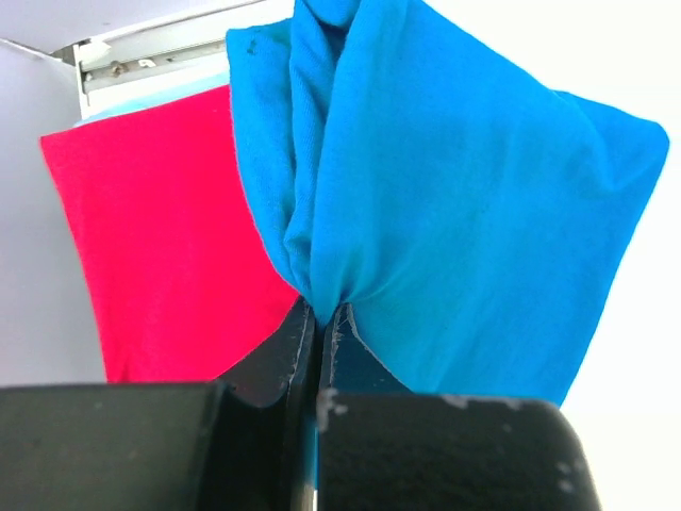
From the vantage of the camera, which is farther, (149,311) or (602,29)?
(149,311)

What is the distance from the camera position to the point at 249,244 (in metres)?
0.262

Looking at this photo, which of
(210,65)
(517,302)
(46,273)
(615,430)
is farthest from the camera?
(46,273)

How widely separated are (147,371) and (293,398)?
0.879ft

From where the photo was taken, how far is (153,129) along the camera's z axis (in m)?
0.268

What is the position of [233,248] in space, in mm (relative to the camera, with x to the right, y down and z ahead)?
(-66, -7, 266)

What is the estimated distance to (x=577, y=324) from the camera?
0.726 ft

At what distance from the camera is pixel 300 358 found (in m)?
0.091

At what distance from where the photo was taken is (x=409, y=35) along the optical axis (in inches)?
6.22

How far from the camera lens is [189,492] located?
31 mm

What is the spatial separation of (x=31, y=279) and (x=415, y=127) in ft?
1.115

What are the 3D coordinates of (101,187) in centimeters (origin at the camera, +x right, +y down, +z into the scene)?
(-16.3, -5.0, 28.5)

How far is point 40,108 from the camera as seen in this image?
35.4 centimetres

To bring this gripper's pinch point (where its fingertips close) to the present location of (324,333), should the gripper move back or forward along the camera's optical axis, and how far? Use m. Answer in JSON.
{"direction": "back", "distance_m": 0.041}

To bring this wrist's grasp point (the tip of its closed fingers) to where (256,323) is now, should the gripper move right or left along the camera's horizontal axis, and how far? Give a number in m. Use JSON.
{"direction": "left", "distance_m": 0.047}

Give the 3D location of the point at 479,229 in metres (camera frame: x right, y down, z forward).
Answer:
(0.062, -0.014, 0.183)

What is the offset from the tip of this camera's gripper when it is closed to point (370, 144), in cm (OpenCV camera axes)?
(1.7, -5.9, 0.0)

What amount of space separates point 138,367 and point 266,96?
0.773 ft

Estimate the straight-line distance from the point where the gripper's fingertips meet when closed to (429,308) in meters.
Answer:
0.050

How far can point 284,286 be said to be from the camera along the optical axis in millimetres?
260

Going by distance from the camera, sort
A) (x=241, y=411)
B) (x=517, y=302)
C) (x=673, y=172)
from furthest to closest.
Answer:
1. (x=673, y=172)
2. (x=517, y=302)
3. (x=241, y=411)

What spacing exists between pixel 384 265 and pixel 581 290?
12.9 centimetres

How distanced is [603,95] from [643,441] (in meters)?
0.208

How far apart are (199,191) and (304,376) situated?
0.211 metres

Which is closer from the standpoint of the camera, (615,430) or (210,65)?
(615,430)

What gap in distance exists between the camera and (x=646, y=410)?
0.249 meters

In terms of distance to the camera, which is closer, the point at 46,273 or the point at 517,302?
the point at 517,302
